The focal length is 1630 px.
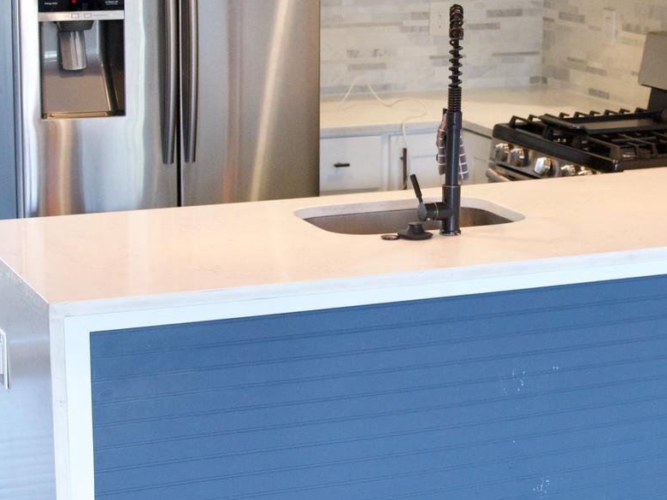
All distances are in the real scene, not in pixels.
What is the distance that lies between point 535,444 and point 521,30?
275 cm

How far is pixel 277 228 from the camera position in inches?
155

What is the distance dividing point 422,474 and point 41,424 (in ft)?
2.87

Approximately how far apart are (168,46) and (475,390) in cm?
174

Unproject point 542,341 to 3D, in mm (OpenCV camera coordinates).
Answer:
(491, 215, 3823)

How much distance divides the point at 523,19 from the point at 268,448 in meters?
3.07

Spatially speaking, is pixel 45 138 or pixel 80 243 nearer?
pixel 80 243

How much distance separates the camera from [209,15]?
4.99 metres

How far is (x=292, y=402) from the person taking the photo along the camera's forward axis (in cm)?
364

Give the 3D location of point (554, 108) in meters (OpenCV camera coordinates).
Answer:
(0.79, -0.51, 5.81)

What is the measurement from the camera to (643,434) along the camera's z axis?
13.0 ft

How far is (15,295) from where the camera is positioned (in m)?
3.58

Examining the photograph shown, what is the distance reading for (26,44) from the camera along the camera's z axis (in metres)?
4.89

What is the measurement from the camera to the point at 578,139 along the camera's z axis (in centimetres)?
495

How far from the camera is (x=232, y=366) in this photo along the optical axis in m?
3.58

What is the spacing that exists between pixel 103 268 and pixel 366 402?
0.66 m

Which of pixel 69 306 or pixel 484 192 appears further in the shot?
pixel 484 192

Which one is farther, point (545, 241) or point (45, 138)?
point (45, 138)

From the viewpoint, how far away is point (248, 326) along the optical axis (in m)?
3.58

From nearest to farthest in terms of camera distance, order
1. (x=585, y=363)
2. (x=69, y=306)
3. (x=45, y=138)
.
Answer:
(x=69, y=306), (x=585, y=363), (x=45, y=138)

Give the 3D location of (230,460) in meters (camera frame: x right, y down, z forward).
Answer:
(-0.22, 0.46, 3.62)

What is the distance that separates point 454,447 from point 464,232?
502mm

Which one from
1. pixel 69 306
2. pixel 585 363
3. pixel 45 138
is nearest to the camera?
pixel 69 306
